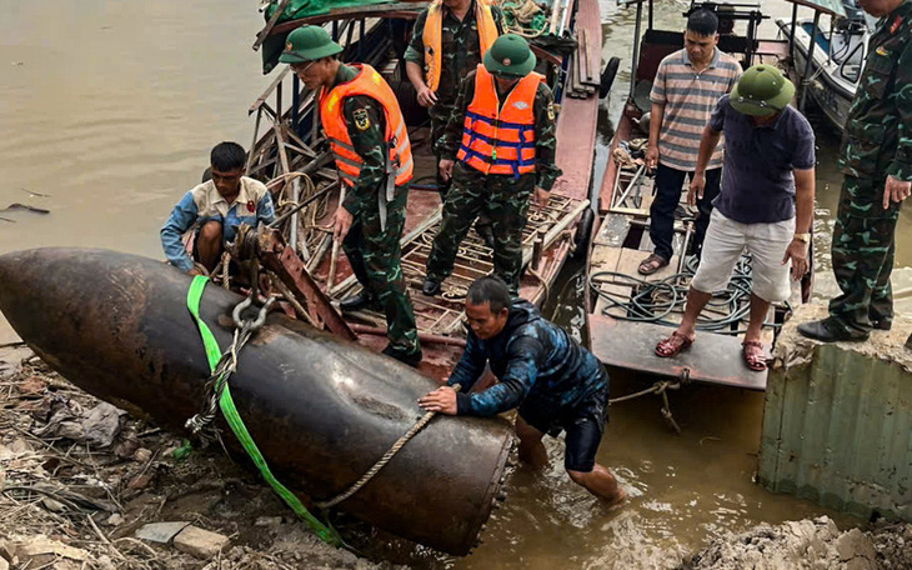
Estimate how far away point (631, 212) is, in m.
7.496
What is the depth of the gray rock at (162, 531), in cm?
407.8
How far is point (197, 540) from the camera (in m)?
4.012
